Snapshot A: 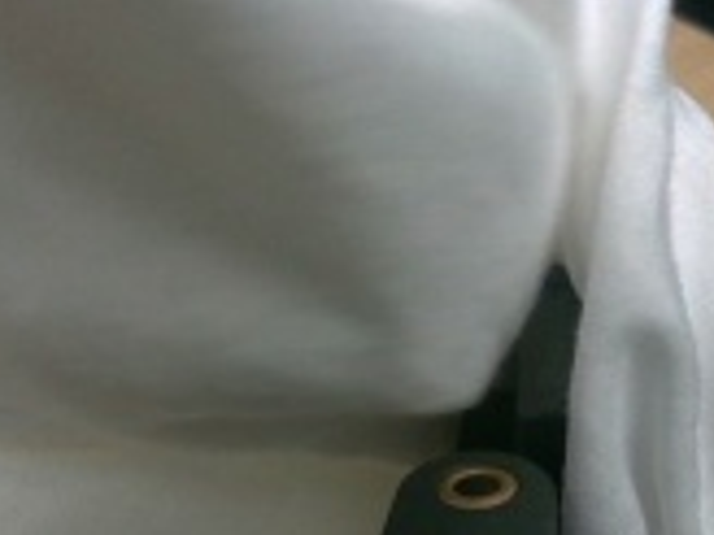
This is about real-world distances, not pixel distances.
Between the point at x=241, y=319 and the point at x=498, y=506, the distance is 5.3 cm.
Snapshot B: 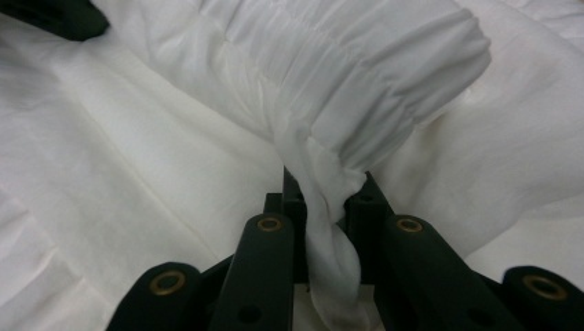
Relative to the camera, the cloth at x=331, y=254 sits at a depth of 7.4 cm.
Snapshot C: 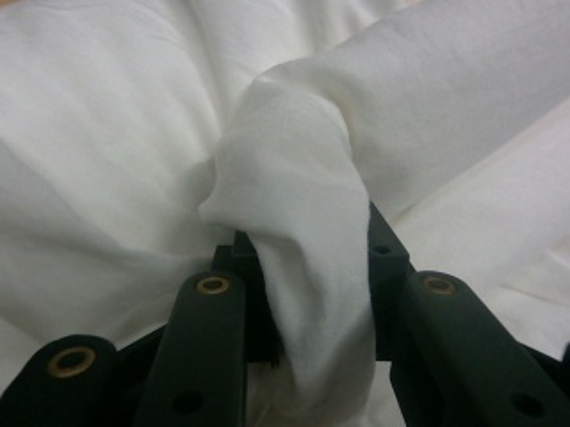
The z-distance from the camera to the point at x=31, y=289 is 9.9 cm.
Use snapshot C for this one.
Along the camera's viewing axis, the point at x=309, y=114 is 9.2 cm out.
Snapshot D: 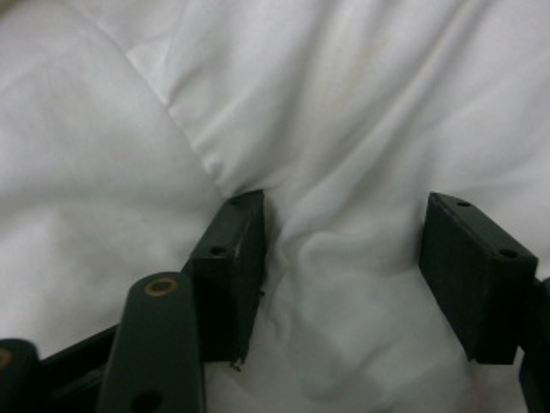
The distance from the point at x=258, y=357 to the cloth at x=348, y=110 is 8.0 cm.
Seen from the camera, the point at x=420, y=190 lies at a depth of 11.5 cm.
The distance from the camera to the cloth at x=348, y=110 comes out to 12.2 cm.
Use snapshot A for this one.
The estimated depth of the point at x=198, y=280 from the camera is 12.0 cm.
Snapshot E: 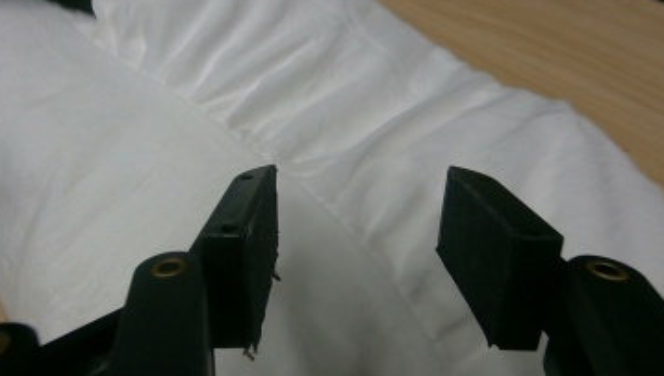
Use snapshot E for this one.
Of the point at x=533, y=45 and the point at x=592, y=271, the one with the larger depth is the point at x=533, y=45.
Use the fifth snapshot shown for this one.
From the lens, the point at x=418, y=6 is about 33.7 cm away.
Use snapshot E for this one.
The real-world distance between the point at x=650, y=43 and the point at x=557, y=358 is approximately 33.7 cm.
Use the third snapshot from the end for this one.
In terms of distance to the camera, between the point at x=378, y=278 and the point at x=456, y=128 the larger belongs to the point at x=456, y=128.
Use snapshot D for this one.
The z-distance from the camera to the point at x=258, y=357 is 9.8 cm.
